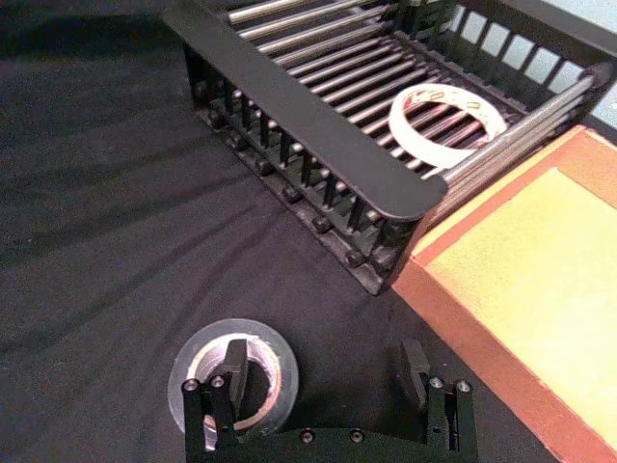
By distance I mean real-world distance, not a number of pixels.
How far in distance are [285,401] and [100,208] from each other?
18.0cm

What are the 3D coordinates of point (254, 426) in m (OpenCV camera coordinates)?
(-0.024, 0.082, 0.163)

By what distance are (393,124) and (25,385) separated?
28.5cm

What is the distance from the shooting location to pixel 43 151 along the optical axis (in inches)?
10.96

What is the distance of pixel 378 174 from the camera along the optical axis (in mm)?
171

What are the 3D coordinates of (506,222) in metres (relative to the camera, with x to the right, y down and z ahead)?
(0.143, -0.011, 0.276)

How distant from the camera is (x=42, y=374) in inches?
7.52

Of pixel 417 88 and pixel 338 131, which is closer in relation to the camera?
pixel 338 131

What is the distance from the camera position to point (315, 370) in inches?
8.02

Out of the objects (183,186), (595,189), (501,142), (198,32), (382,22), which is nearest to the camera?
(501,142)

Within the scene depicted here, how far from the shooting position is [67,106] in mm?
310

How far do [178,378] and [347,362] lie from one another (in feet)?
0.287

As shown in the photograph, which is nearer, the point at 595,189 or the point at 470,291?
the point at 470,291

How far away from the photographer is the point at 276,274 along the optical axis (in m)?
0.236

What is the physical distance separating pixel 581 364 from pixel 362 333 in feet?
0.421

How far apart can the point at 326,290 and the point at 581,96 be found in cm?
22.9

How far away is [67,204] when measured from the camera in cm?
25.3

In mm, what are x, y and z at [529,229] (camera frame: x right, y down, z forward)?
(159, -6, 274)

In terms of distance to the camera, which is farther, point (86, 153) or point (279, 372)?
point (86, 153)

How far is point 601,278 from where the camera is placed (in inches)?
10.02

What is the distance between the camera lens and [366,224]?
0.806ft

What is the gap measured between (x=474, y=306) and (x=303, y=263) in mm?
110

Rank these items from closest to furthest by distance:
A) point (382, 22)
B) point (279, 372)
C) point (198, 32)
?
point (279, 372), point (198, 32), point (382, 22)
